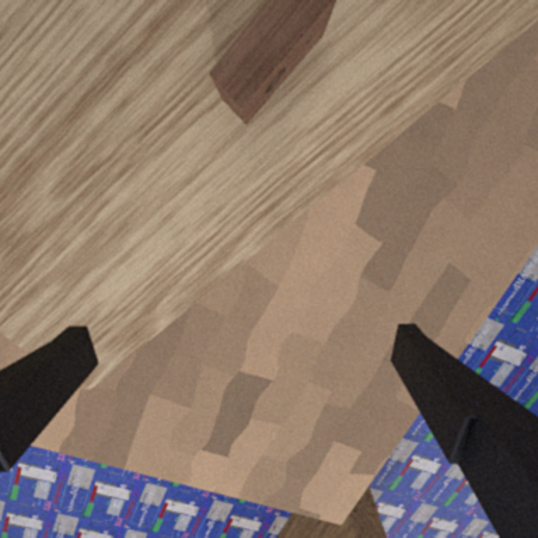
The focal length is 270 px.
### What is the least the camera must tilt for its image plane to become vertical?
73°

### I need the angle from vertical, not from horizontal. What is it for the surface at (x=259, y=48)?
90°

